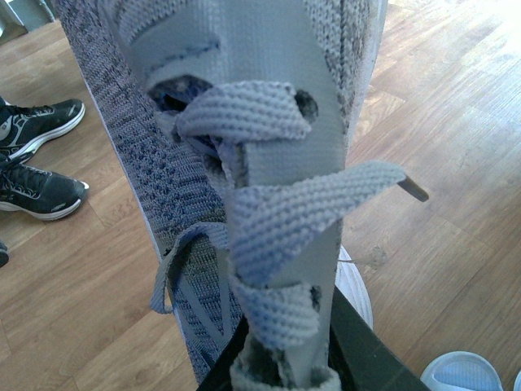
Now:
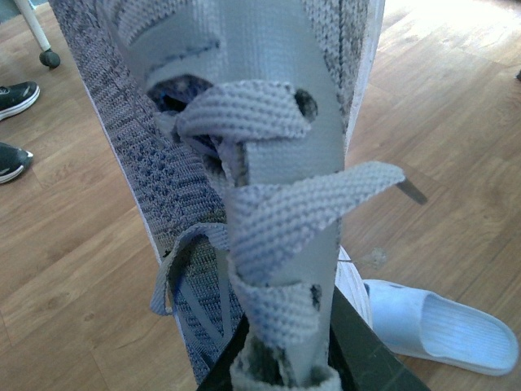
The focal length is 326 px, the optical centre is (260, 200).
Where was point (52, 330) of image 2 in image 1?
[54, 330]
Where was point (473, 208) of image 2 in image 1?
[474, 207]
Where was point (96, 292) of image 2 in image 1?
[98, 292]
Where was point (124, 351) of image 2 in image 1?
[126, 351]
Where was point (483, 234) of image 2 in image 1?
[485, 232]
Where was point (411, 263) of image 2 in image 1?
[412, 262]
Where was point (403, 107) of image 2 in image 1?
[404, 105]
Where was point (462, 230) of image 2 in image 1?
[464, 228]
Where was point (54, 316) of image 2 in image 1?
[56, 316]
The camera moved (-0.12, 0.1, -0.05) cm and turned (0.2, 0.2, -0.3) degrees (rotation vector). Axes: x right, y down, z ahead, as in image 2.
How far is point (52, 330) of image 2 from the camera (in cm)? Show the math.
Same point in image 1: (54, 330)
Lens distortion: small
Corrected for the turn = (54, 330) rotated by (-0.2, -0.2, 0.3) degrees = (51, 331)
Disparity in x = 51 - 52 = -1 px, too small to triangulate
Estimated depth ≈ 59.4 cm
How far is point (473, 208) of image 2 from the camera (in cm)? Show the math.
Same point in image 1: (474, 207)
Lens distortion: small
Corrected for the turn = (474, 207) rotated by (-0.2, -0.2, 0.3) degrees = (472, 209)
Disparity in x = 472 - 473 = -1 px, too small to triangulate
Estimated depth ≈ 60.8 cm
